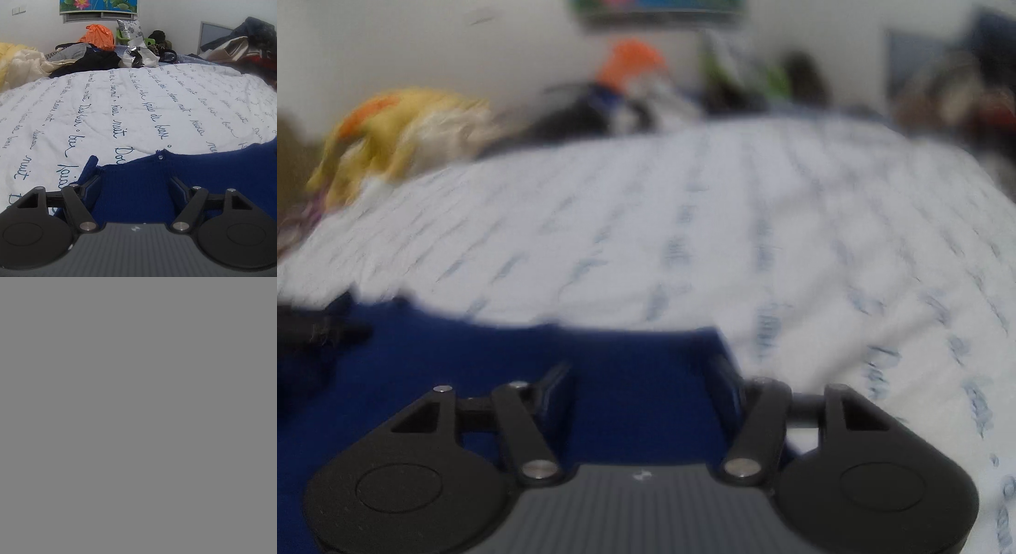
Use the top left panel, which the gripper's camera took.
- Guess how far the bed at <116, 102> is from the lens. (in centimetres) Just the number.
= 32.0
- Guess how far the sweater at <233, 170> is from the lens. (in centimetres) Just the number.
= 16.6
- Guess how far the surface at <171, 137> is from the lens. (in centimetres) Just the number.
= 23.5
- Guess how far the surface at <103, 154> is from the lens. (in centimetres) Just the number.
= 20.0
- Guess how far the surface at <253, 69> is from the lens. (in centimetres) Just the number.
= 124.4
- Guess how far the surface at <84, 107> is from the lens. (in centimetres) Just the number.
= 30.2
